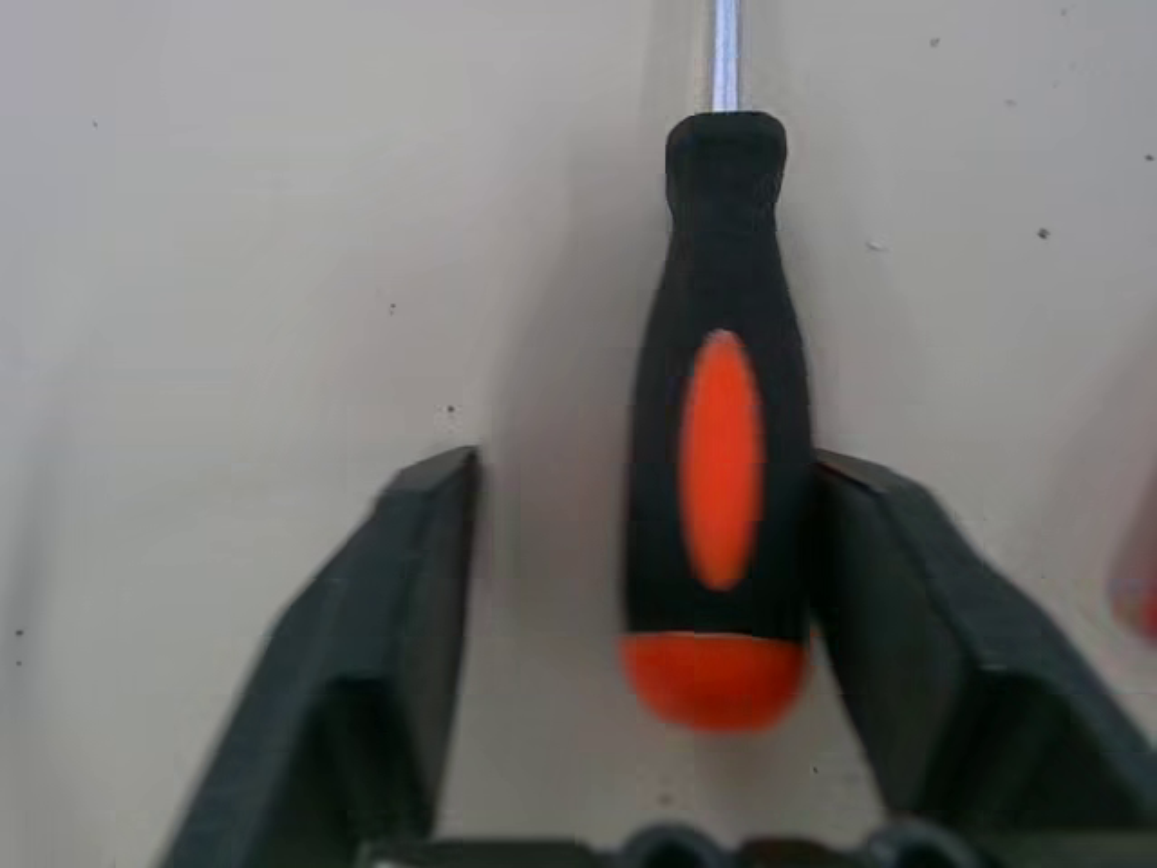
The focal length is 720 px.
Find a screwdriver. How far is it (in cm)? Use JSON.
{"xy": [718, 471], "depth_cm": 8.9}
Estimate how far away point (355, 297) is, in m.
0.112
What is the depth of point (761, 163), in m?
0.101
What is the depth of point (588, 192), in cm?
11.1
